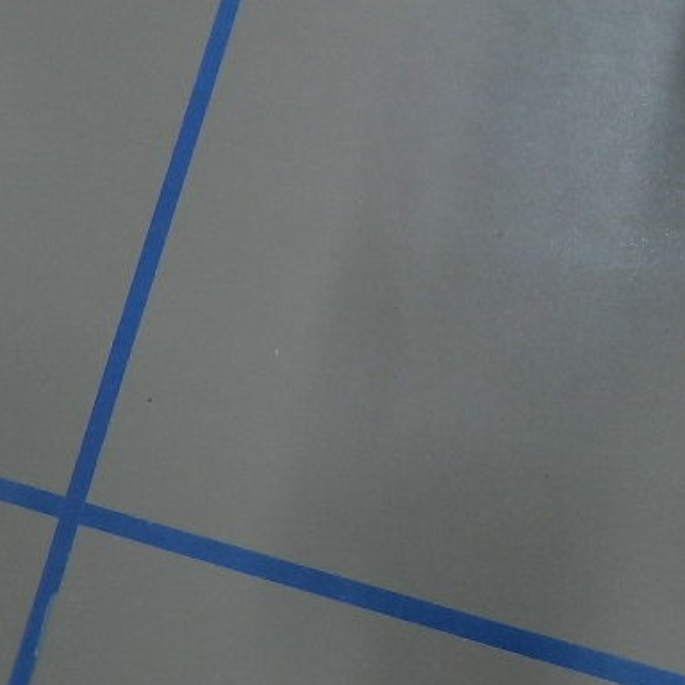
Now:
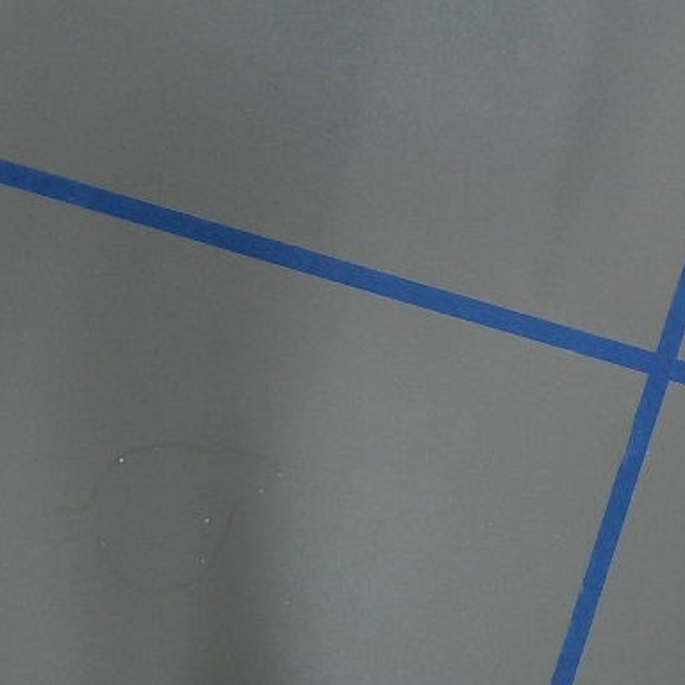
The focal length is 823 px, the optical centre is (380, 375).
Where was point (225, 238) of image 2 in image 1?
[499, 634]
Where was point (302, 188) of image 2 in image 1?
[579, 579]
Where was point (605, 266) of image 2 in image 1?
out of view
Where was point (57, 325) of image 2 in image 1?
out of view
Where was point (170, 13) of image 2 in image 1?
[436, 407]
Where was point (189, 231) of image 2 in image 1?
[461, 627]
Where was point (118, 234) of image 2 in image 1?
[387, 631]
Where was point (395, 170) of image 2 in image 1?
[681, 557]
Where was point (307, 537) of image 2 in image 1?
out of view
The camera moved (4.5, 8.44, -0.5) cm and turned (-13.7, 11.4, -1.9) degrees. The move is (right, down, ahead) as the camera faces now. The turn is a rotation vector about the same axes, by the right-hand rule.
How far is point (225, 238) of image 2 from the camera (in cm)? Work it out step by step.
In image 1: (499, 634)
Lens distortion: small
With the camera's turn undone = (499, 634) rotated by (13.7, -11.4, 1.9) degrees = (327, 428)
Shift in y = 428 - 238 = 190 px
Pixels from centre = 428 - 375 = 53 px
Depth = (focal length * move down - pixels from centre * move ahead) / shift = (823 * 8.44 - 53 * (-0.5)) / 190 = (6946.12 - (-26.5)) / 190 = 6972.62 / 190 = 36.7 cm
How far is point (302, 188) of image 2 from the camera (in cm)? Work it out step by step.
In image 1: (579, 579)
Lens distortion: small
With the camera's turn undone = (579, 579) rotated by (13.7, -11.4, 1.9) degrees = (404, 378)
Shift in y = 378 - 188 = 190 px
Pixels from centre = 378 - 375 = 3 px
Depth = (focal length * move down - pixels from centre * move ahead) / shift = (823 * 8.44 - 3 * (-0.5)) / 190 = (6946.12 - (-1.5)) / 190 = 6947.62 / 190 = 36.6 cm
